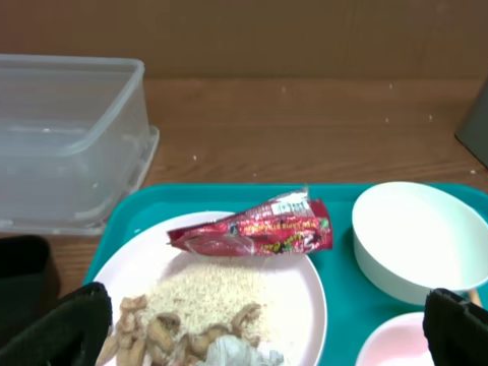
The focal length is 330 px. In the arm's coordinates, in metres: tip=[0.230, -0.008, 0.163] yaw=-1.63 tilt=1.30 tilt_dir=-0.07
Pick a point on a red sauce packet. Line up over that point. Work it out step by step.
Red sauce packet: pixel (282, 227)
Spot straight below the gripper: below the picture
Gap right in the picture ≈ 0.019 m
Gap up in the picture ≈ 0.134 m
Picture right, in the arm's axes = (cos(yaw), sin(yaw)) = (cos(-1.63), sin(-1.63)) = (-0.059, -0.998)
Picture up, in the arm's axes = (-sin(yaw), cos(yaw)) = (0.998, -0.059)
Move = gap right × picture right + gap up × picture up = 0.019 × (-0.059, -0.998) + 0.134 × (0.998, -0.059) = (0.133, -0.027) m
Target = tip + move = (0.230, -0.008) + (0.133, -0.027) = (0.363, -0.035) m
Length of the move = √(0.133² + (-0.027)²) = 0.136 m
Lined up already (within 0.02 m)? 0.136 ≥ 0.02, so no
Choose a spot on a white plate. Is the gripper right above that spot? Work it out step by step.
White plate: pixel (132, 269)
Spot straight below the gripper: below the picture
Gap right in the picture ≈ -0.109 m
Gap up in the picture ≈ 0.116 m
Picture right, in the arm's axes = (cos(yaw), sin(yaw)) = (cos(-1.63), sin(-1.63)) = (-0.059, -0.998)
Picture up, in the arm's axes = (-sin(yaw), cos(yaw)) = (0.998, -0.059)
Move = gap right × picture right + gap up × picture up = -0.109 × (-0.059, -0.998) + 0.116 × (0.998, -0.059) = (0.122, 0.102) m
Target = tip + move = (0.230, -0.008) + (0.122, 0.102) = (0.352, 0.094) m
Length of the move = √(0.122² + 0.102²) = 0.159 m
Lined up (within 0.02 m)? 0.159 ≥ 0.02, so no
